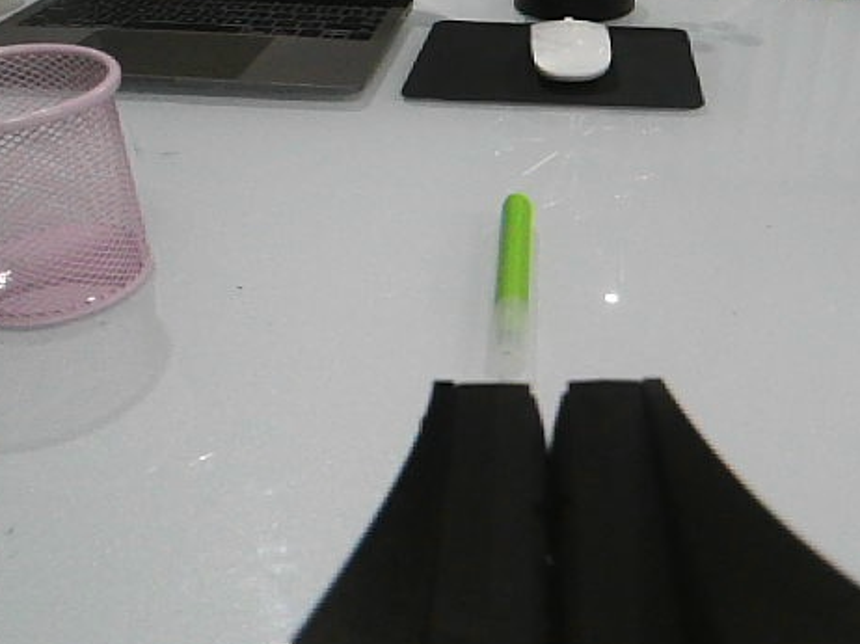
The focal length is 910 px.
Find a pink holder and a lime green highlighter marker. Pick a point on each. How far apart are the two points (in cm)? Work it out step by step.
Pink holder: at (45, 239), depth ≈ 38.8 cm
Lime green highlighter marker: at (512, 289), depth ≈ 41.5 cm
Gap across the image ≈ 19.7 cm
Depth gap = 41.5 − 38.8 = 2.7 cm
Straight-line distance = √(gap across the image² + depth gap²) = √(19.7² + 2.7²) = 19.9 cm
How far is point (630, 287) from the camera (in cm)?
43.6
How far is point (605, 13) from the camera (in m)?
0.775
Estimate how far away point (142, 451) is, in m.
0.341
